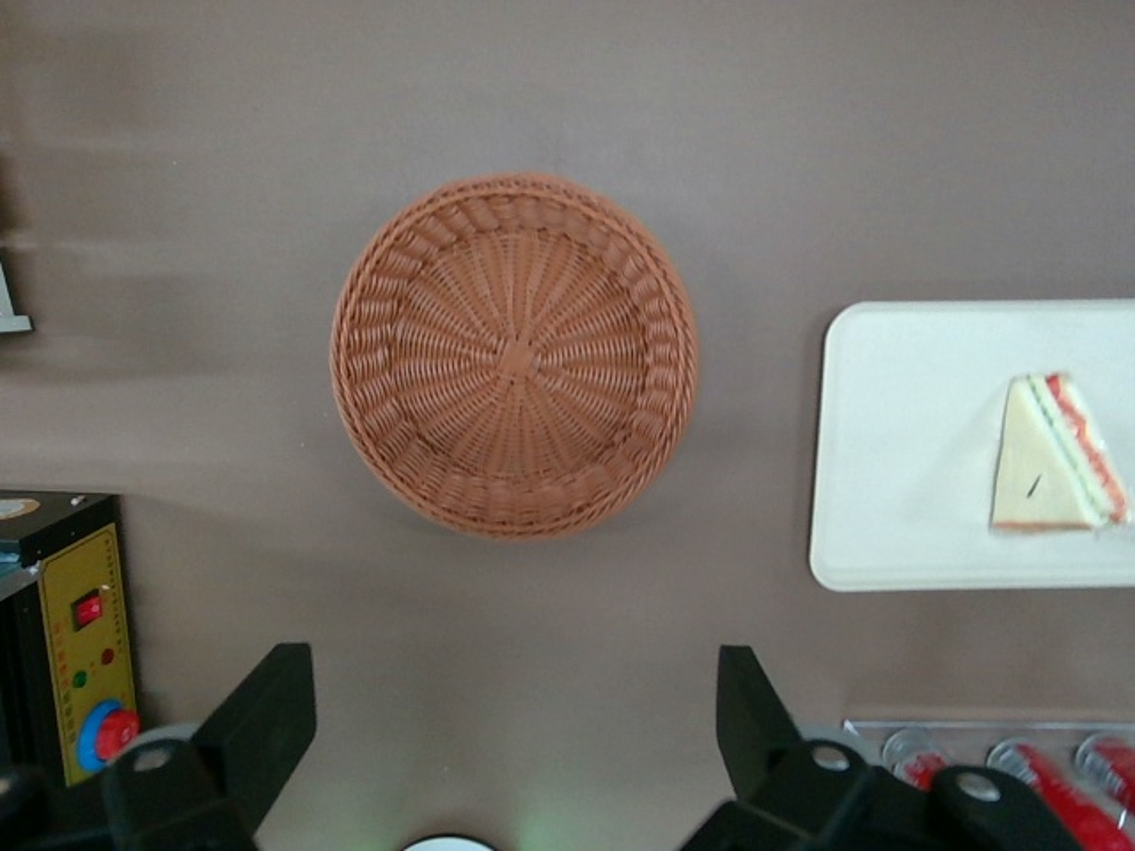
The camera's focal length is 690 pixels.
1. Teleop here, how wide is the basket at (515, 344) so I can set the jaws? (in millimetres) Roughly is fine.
288
